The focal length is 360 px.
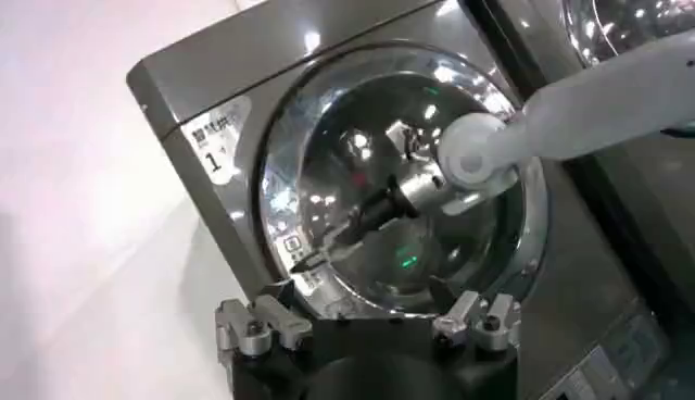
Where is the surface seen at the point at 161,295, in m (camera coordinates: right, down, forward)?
(-0.603, 0.310, 1.168)

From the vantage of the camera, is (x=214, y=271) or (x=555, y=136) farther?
(x=214, y=271)

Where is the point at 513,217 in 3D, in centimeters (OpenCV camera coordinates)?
(31.6, 3.3, 67.1)

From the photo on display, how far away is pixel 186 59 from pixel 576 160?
2.677 ft

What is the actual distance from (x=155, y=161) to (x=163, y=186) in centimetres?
9.3

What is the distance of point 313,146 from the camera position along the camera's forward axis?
619mm

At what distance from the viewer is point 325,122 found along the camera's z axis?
619mm

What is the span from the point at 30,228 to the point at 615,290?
1606mm

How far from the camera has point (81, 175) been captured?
1181 millimetres

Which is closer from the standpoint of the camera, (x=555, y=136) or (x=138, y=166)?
(x=555, y=136)

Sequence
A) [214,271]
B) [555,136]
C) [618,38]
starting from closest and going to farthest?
[555,136] < [618,38] < [214,271]

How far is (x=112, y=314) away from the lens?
1.13m

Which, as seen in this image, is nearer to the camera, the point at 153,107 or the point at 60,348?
the point at 153,107

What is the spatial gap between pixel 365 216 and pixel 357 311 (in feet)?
0.61

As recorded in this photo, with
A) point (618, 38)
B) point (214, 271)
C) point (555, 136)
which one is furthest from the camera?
point (214, 271)

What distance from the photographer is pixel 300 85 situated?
0.60 meters

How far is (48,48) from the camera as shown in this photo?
4.046ft

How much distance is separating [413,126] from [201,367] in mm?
1021

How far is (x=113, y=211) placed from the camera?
1181 millimetres

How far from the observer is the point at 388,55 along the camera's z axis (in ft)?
2.10

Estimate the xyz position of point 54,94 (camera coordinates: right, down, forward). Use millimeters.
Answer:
(-988, -362, 1210)

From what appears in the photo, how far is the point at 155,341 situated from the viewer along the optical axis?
3.736 ft

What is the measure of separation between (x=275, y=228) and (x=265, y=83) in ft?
0.86
